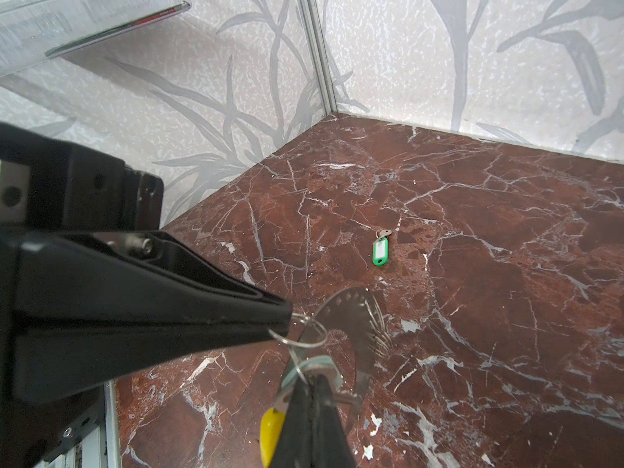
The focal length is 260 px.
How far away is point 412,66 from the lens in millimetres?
571

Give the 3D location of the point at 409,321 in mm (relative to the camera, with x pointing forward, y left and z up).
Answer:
(309, -114, -96)

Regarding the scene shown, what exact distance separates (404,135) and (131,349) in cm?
61.5

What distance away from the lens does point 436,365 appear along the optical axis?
27.2cm

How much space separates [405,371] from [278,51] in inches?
29.11

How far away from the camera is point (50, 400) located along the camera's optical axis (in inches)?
2.91

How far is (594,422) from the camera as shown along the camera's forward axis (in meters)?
0.214

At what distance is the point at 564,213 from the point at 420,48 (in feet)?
1.287

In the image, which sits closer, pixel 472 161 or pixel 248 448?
pixel 248 448

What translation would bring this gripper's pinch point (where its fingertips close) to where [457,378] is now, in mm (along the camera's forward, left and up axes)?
(165, -145, -81)

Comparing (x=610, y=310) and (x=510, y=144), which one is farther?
(x=510, y=144)

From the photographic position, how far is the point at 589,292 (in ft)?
0.909

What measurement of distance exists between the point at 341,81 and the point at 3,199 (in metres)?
0.801

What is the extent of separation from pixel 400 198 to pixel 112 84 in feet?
1.993

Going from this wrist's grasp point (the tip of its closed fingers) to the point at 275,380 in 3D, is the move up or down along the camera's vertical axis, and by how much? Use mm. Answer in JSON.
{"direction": "down", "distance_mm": 109}

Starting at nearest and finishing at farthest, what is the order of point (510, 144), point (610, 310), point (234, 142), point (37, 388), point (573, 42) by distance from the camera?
1. point (37, 388)
2. point (610, 310)
3. point (573, 42)
4. point (510, 144)
5. point (234, 142)

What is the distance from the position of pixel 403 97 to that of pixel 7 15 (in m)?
0.709

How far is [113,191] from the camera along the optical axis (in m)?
0.115

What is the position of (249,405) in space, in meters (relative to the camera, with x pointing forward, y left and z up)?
(0.296, 0.071, -0.182)

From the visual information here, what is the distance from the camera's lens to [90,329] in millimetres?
77

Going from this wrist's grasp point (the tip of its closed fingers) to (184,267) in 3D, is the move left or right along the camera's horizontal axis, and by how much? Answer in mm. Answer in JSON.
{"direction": "left", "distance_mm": 58}

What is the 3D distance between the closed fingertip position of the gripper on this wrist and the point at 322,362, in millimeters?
10

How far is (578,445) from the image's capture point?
208 millimetres

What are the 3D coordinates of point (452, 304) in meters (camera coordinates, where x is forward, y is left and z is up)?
(0.309, -0.163, -0.077)

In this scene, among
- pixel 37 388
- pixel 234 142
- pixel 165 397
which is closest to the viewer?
pixel 37 388

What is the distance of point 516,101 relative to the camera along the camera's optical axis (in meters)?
0.461

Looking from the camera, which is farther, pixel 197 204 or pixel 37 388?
pixel 197 204
